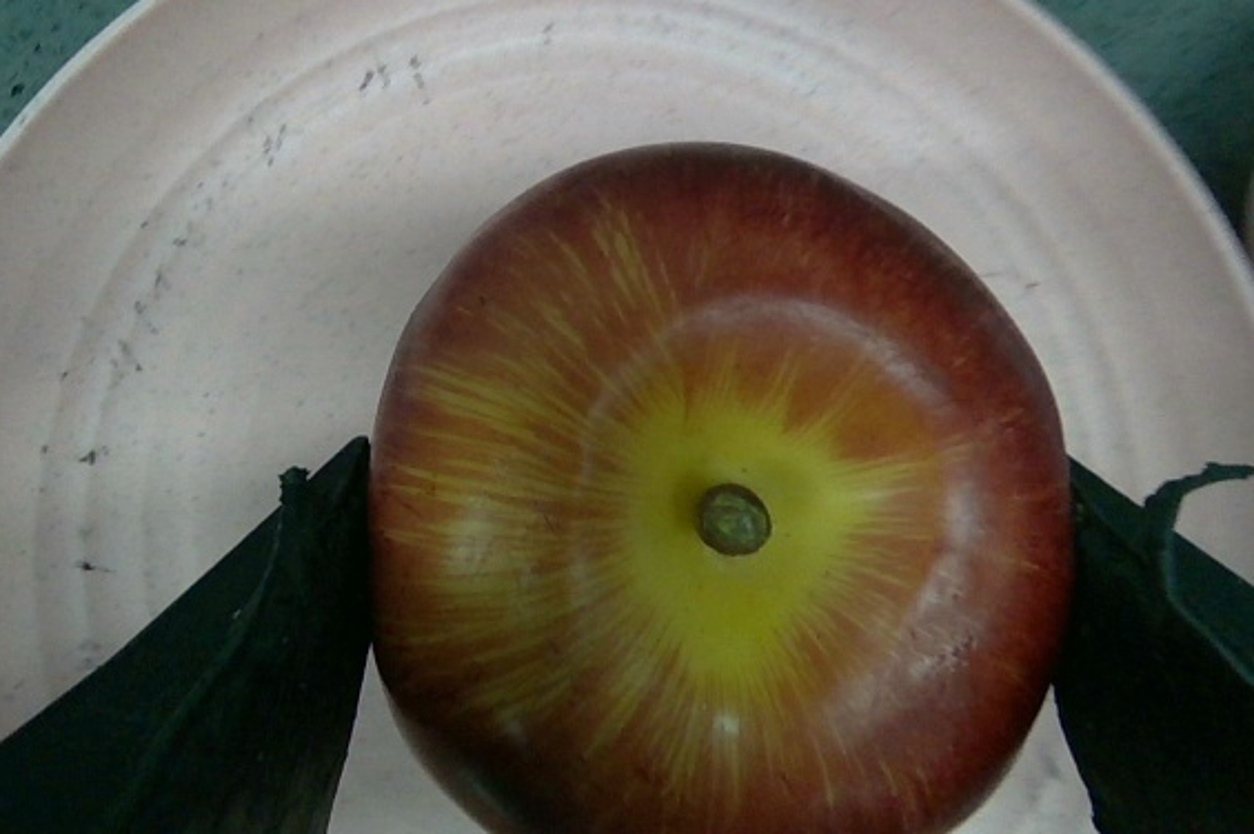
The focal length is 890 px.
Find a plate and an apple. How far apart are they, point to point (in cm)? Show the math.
Plate: pixel (158, 302), depth ~ 15.4 cm
Apple: pixel (720, 524), depth ~ 7.6 cm
Offset in the image plane ~ 9.1 cm
Depth offset = 15.4 - 7.6 = 7.8 cm
Straight-line distance = sqrt(offset in the image plane**2 + depth offset**2) = sqrt(9.1**2 + 7.8**2) = 12.0 cm
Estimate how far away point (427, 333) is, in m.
0.085
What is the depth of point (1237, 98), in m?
0.196
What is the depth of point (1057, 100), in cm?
16.3
